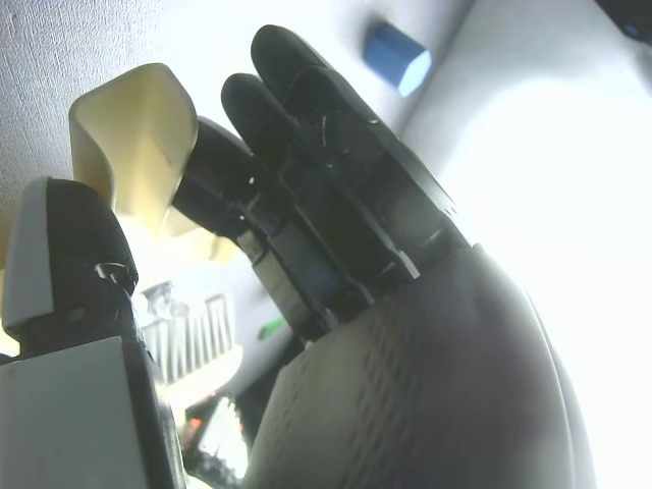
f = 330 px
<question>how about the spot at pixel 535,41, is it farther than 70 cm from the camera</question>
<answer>no</answer>
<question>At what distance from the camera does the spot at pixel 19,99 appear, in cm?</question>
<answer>11.5 cm</answer>
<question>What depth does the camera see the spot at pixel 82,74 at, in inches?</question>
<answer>4.9 in</answer>
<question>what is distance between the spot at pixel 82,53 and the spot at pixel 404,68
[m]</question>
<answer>0.189 m</answer>
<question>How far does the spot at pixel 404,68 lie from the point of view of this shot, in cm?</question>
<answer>23.6 cm</answer>
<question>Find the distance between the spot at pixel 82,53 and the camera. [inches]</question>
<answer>4.7 in</answer>
